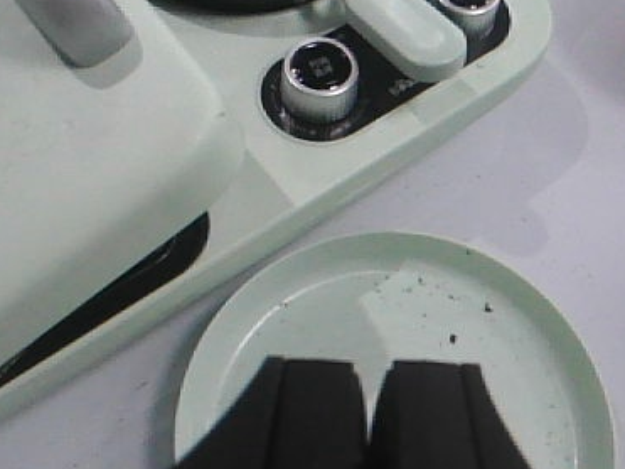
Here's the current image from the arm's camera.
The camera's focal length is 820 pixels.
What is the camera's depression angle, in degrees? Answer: 63
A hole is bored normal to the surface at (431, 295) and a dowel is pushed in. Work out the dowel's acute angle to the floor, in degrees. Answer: 88
